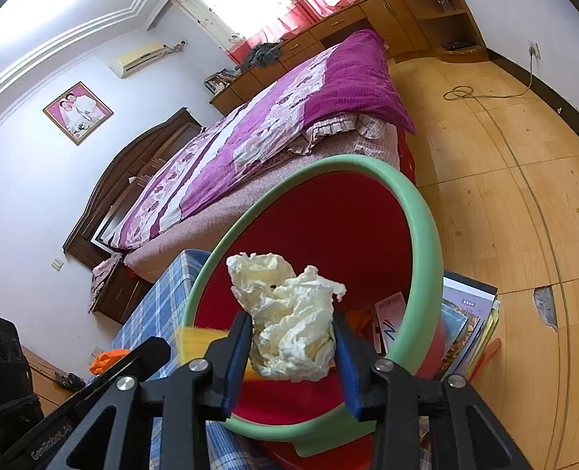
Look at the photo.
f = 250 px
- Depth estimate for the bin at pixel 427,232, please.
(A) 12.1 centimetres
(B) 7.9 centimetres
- (A)
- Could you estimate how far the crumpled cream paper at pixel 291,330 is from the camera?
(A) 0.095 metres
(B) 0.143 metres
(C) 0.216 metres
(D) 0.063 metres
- (A)
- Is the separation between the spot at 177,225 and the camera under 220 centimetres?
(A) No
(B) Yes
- (B)
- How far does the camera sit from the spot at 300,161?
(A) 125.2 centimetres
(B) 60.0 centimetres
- (B)
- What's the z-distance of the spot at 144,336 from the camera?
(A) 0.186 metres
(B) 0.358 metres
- (B)
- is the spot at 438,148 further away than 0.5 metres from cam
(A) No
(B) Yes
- (B)
